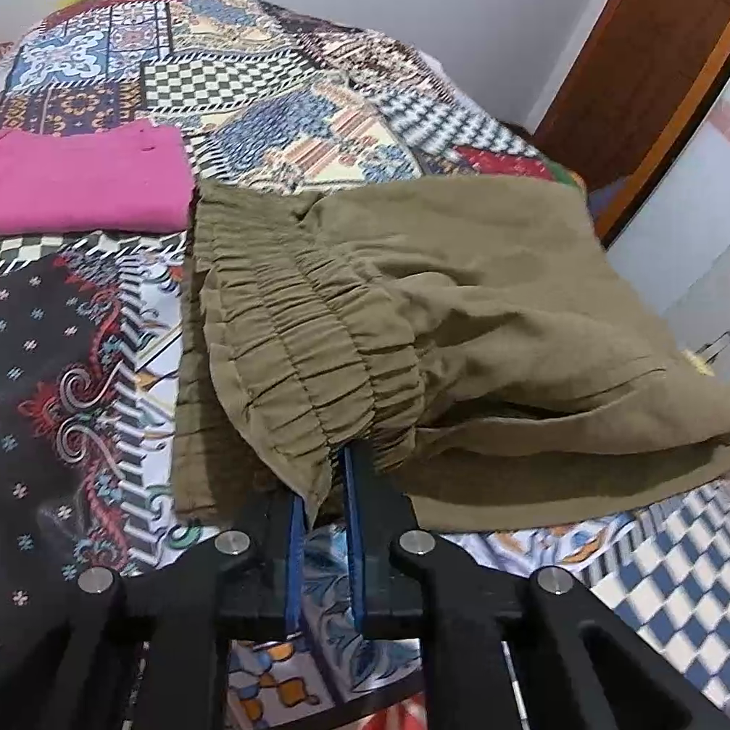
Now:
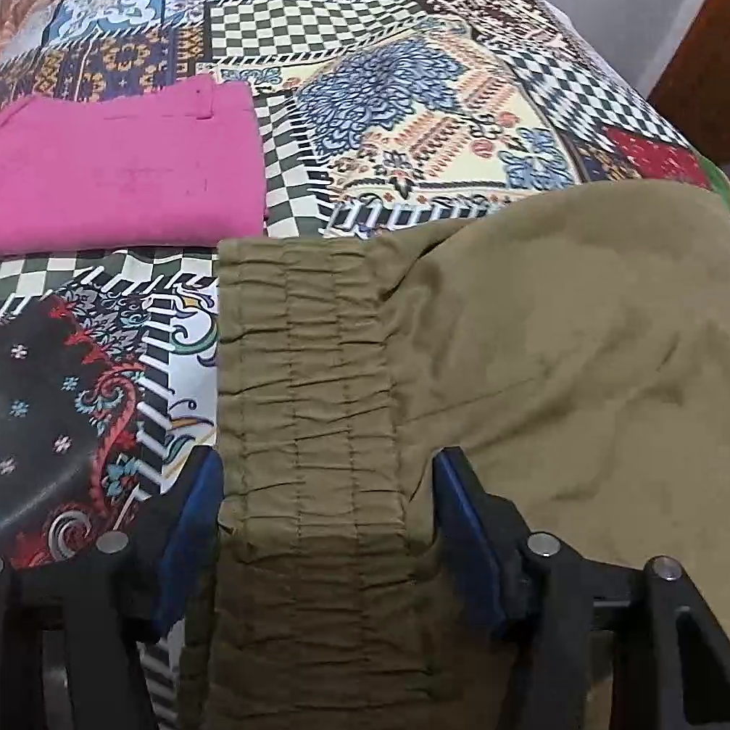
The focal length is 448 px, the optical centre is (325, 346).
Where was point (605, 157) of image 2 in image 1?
[448, 164]
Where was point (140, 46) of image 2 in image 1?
[90, 96]
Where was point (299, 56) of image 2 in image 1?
[215, 106]
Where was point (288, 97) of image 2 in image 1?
[207, 137]
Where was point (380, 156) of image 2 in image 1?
[275, 166]
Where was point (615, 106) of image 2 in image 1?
[467, 130]
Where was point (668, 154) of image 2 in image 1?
[513, 162]
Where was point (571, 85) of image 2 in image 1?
[429, 116]
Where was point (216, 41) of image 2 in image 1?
[150, 94]
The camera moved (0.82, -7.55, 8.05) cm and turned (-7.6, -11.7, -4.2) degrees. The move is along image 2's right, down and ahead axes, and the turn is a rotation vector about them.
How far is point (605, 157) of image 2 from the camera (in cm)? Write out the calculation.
Same point in image 1: (448, 164)
Lens distortion: too large to triangulate
Depth by eye: about 24.3 cm
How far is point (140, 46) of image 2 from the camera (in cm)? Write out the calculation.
Same point in image 1: (90, 96)
Lens distortion: too large to triangulate
Depth by eye: about 30.6 cm
